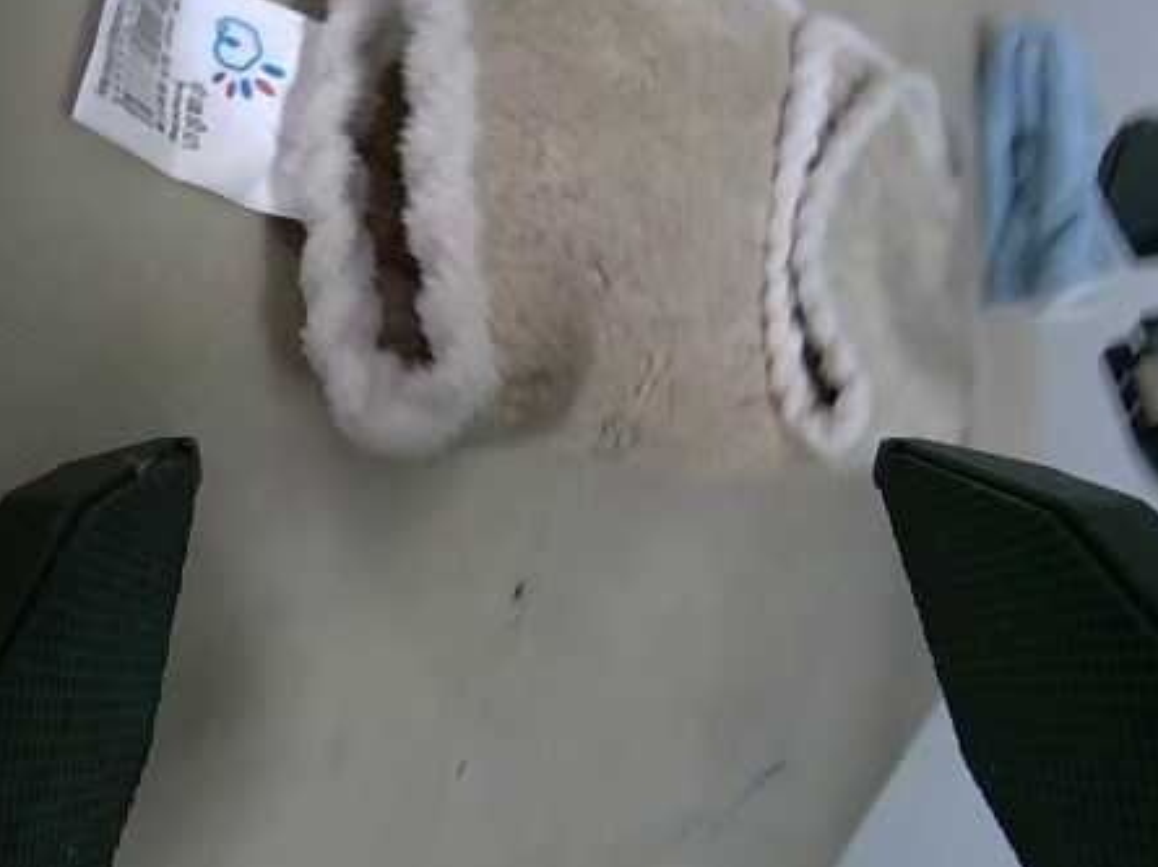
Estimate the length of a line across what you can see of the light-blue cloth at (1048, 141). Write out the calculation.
Real size ≈ 13.1 cm
Endpoints: (1047, 24), (1051, 295)
Size in pixels = √((1051 − 1047)² + (295 − 24)²) = 271 px
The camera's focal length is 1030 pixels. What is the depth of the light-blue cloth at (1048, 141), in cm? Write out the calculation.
Distance = focal length × real size ÷ size in pixels = 1030 × 13.1 ÷ 271 = 49.8 cm
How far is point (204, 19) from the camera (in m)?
0.116
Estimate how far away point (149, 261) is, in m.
0.111
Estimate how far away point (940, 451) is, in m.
0.095
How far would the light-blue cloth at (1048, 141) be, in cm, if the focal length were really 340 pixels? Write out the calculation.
Distance = focal length × real size ÷ size in pixels = 340 × 13.1 ÷ 271 = 16.4 cm
